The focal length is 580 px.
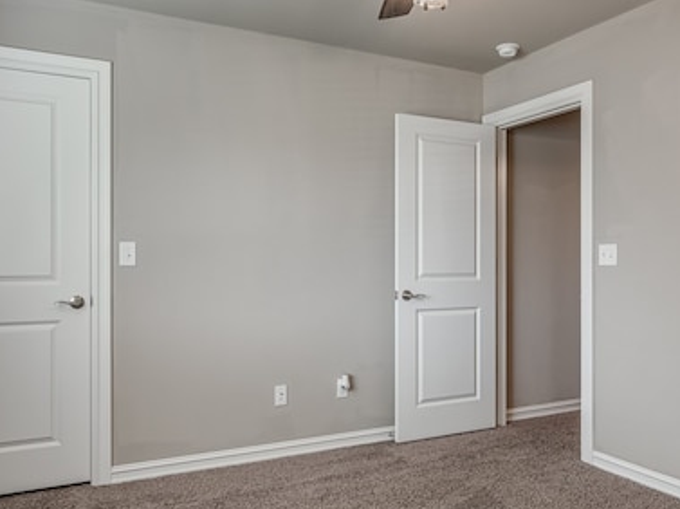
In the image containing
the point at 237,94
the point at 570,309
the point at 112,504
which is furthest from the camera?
the point at 570,309

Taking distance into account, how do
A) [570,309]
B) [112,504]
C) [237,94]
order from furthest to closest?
1. [570,309]
2. [237,94]
3. [112,504]

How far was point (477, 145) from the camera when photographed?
12.6 feet

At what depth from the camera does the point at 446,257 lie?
3.72m

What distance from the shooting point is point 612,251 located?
10.3ft

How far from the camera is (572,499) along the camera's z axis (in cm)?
273

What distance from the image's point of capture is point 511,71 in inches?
150

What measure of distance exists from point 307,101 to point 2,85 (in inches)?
61.7

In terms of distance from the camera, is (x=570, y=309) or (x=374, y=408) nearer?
(x=374, y=408)

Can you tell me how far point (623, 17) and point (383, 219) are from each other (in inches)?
66.2

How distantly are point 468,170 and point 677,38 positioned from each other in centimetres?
135

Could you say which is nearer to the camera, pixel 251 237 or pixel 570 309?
pixel 251 237

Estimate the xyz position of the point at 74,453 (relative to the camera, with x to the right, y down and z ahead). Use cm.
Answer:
(-131, 98, 285)

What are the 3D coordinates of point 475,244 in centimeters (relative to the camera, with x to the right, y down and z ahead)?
(88, -6, 382)

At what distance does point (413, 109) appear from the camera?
3788 mm

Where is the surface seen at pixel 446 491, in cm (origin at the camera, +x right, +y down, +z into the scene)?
(51, 114, 280)

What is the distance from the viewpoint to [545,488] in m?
2.86

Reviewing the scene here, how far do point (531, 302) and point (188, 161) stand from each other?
102 inches

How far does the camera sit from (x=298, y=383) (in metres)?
3.37

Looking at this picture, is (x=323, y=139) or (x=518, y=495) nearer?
(x=518, y=495)

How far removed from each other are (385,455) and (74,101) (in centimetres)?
250

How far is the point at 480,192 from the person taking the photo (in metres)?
3.85

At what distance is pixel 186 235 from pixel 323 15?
1358 millimetres
